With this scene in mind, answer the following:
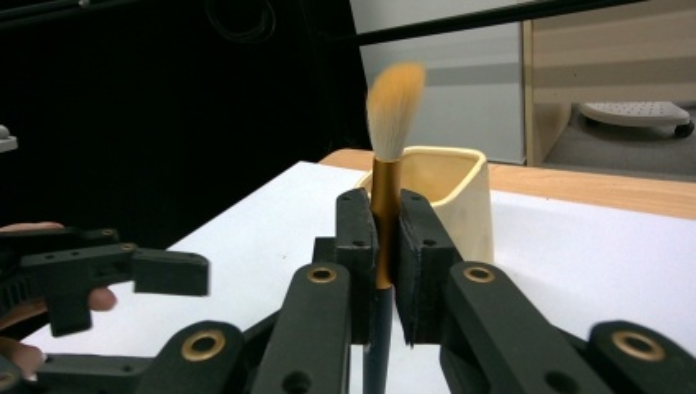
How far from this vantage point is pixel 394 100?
8.2 centimetres

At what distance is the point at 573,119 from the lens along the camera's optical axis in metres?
1.75

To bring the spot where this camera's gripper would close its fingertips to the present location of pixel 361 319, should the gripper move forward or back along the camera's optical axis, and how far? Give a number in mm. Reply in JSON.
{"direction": "back", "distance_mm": 32}

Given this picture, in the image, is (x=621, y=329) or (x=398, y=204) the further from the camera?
(x=398, y=204)

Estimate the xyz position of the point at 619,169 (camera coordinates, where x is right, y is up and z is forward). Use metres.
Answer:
(1.029, 0.106, 1.330)

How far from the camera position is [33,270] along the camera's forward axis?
6.59 inches

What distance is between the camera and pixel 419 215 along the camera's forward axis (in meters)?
0.09

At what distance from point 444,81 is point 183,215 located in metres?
1.14

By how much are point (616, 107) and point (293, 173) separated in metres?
1.58

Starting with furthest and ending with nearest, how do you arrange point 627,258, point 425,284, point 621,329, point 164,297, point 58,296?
point 164,297 → point 627,258 → point 58,296 → point 425,284 → point 621,329

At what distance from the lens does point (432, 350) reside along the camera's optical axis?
258 millimetres

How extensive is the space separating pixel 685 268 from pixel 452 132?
133.3 centimetres

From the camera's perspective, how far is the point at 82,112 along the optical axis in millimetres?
1025

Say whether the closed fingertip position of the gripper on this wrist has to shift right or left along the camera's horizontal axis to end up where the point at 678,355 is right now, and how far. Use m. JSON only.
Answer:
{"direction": "right", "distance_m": 0.039}

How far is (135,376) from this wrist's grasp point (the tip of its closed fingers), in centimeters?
10.1

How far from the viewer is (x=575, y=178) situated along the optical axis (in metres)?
0.42

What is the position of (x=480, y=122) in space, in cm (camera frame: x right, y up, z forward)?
(54.1, 30.6, 143.9)

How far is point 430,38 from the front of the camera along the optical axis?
137.3 cm

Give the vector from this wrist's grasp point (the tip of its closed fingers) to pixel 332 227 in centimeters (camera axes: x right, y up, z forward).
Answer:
(-2.6, -2.7, 31.9)

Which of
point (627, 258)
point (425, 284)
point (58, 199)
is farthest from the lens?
point (58, 199)

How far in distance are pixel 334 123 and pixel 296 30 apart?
1.333ft

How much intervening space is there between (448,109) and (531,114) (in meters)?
0.31

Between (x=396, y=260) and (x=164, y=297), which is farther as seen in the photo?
(x=164, y=297)

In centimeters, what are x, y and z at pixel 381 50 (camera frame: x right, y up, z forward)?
(15.0, 63.1, 151.7)

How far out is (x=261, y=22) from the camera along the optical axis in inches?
55.88

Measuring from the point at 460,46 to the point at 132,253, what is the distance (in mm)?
1390
